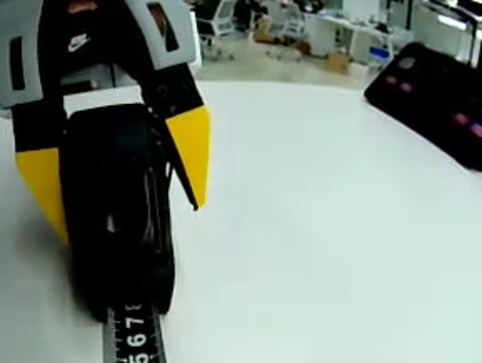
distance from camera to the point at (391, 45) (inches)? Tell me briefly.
I'd estimate 158.9 inches.
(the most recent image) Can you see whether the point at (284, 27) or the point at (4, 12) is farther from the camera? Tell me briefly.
Farther: the point at (284, 27)
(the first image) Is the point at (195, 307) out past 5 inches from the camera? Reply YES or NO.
YES
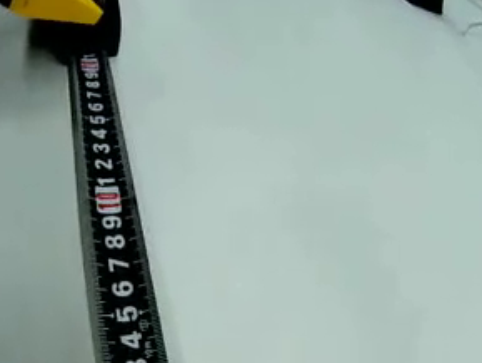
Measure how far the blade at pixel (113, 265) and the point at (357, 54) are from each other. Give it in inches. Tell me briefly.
roughly 9.2 inches
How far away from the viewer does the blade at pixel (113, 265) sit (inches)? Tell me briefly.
Its depth is about 4.7 inches.
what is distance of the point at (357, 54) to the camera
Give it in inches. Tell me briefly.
10.0 inches.
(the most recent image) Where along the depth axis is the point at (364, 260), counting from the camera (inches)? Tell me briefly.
Around 6.4 inches.
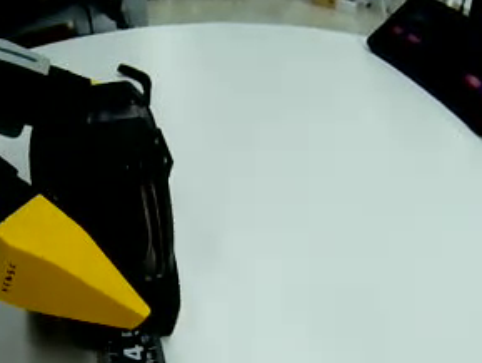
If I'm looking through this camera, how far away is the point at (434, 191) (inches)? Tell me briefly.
The camera is 9.7 inches from the point at (434, 191).
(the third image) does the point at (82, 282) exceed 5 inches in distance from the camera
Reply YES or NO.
NO
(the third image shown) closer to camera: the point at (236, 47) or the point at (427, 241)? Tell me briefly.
The point at (427, 241) is nearer the lens.
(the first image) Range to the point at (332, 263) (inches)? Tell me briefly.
Roughly 8.2 inches.
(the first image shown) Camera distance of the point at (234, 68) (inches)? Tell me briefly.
Maybe 137.2 inches.
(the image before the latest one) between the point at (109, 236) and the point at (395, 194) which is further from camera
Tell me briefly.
The point at (395, 194) is further away.
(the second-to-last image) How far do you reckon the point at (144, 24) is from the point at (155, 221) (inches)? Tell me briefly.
Estimated: 6.4 inches.
